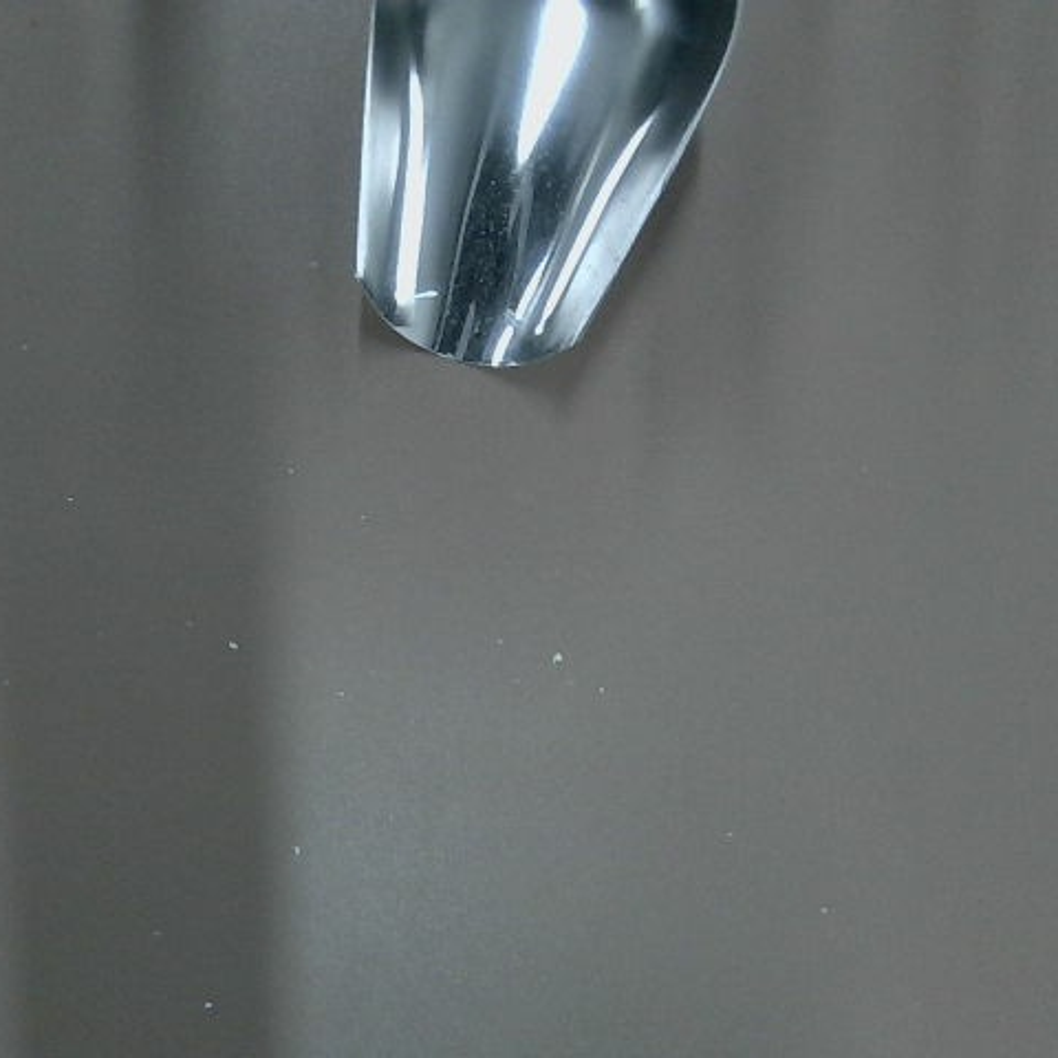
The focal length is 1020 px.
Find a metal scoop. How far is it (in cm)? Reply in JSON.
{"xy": [527, 122], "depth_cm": 28.4}
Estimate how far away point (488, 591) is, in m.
0.322
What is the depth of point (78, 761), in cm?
32.5
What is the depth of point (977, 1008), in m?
0.334
